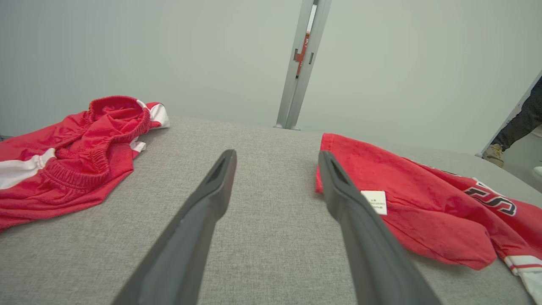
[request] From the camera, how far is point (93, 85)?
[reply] Approximately 63.1 cm.
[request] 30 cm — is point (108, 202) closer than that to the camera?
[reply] Yep.
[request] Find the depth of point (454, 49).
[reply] Approximately 67.4 cm.
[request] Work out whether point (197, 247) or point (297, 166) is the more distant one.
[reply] Point (297, 166).
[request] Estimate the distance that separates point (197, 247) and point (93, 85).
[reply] Approximately 81.0 cm.
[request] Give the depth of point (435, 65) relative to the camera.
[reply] Approximately 69.7 cm.
